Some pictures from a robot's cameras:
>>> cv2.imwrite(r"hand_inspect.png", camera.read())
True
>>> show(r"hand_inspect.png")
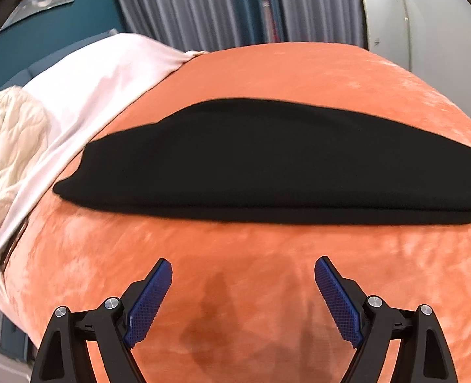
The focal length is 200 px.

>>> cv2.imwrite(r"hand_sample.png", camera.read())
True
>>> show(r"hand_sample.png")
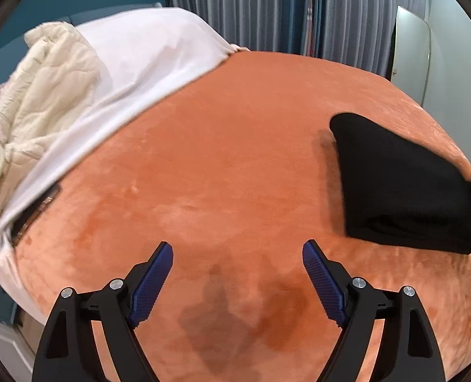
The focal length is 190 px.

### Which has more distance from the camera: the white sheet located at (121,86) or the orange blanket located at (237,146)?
white sheet

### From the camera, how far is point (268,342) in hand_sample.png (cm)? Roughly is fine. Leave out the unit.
12

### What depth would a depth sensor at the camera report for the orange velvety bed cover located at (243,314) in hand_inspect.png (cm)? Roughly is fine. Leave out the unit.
12

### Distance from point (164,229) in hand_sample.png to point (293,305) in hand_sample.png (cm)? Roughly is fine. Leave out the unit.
15

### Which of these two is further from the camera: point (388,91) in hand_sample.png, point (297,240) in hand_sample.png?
point (388,91) in hand_sample.png

